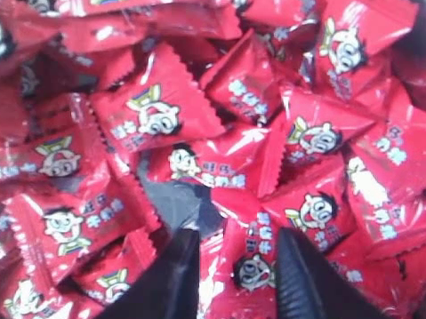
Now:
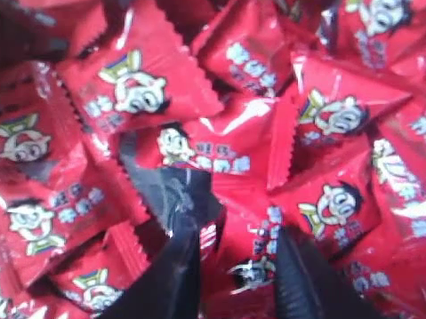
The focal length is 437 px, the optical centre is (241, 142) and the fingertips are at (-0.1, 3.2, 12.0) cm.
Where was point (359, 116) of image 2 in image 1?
[335, 139]
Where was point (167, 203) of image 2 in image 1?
[176, 213]
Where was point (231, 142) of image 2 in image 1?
[231, 162]
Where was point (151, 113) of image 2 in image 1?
[167, 134]
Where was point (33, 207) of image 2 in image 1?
[65, 214]
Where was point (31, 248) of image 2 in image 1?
[62, 249]
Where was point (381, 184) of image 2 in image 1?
[355, 195]
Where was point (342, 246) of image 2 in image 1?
[323, 247]
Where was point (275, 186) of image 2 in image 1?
[265, 193]
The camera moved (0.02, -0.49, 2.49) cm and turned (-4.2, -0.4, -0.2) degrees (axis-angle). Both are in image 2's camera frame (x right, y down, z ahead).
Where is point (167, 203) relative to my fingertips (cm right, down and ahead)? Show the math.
In image 1: (176, 213)
Lens distortion: small
With the camera's turn undone = (176, 213) rotated by (4.2, 0.4, 0.2) degrees = (180, 180)
Parallax in y = 180 - 203 = -23 px
Pixels from centre = 180 - 142 = 38 px
Depth = (focal length * move down - pixels from centre * move ahead) / parallax = (437 * (-0.49) - 38 * 2.49) / (-23) = (-214.13 - 94.62) / (-23) = -308.75 / (-23) = 13.4 cm
Right of the camera = (x - centre x) * depth / focal length = (167 - 241) * 13.4 / 437 = -2.3 cm
Down from the camera = (y - centre y) * depth / focal length = (203 - 142) * 13.4 / 437 = 1.9 cm
Offset = (right, down, depth) - fingertips = (-2.3, 1.9, 13.4) - (-0.1, 3.2, 12.0) = (-2.2, -1.3, 1.4) cm
Is that point where the fingertips would close? no
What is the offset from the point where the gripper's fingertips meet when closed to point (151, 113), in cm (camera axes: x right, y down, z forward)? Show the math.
In image 1: (167, 134)
Lens distortion: small
With the camera's turn undone = (167, 134) rotated by (4.2, 0.4, 0.2) degrees = (170, 102)
Parallax in x = 170 - 151 = 19 px
Pixels from centre = 170 - 241 = -71 px
Depth = (focal length * move right - pixels from centre * move ahead) / parallax = (437 * 0.02 - (-71) * 2.49) / 19 = (8.74 - (-176.79)) / 19 = 185.53 / 19 = 9.8 cm
Right of the camera = (x - centre x) * depth / focal length = (151 - 241) * 9.8 / 437 = -2.0 cm
Down from the camera = (y - centre y) * depth / focal length = (113 - 142) * 9.8 / 437 = -0.7 cm
Offset = (right, down, depth) - fingertips = (-2.0, -0.7, 9.8) - (-0.1, 3.2, 12.0) = (-1.9, -3.9, -2.2) cm
Is that point where the fingertips would close? no
